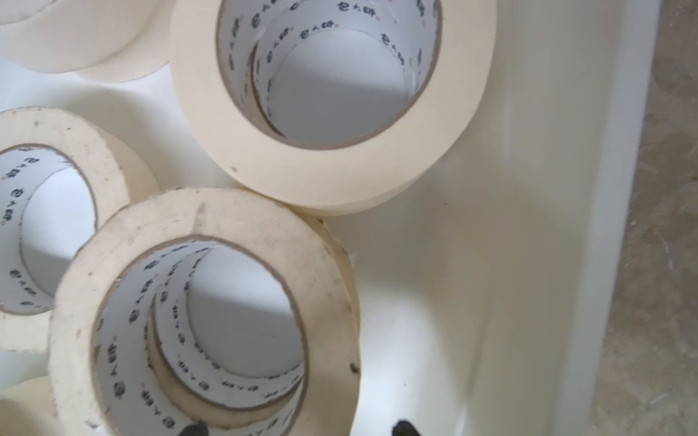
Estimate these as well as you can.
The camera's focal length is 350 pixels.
The distance between the lens and the storage box @ (555, 202) is 4.9 inches.
Along the camera's viewing axis, the spot at (290, 432) is 4.6 inches out.
The z-distance from the camera to the spot at (238, 404) is 6.0 inches.
When the spot at (233, 406) and the spot at (665, 25) are compared by distance to the camera, the closer is the spot at (233, 406).
The spot at (211, 82) is at a depth of 5.0 inches.
In this image, the depth of the spot at (402, 427) is roughly 3.6 inches.
The camera is separated from the spot at (123, 92) by 7.8 inches.
From the spot at (402, 427) to the storage box @ (555, 202) it is 3.3 inches.
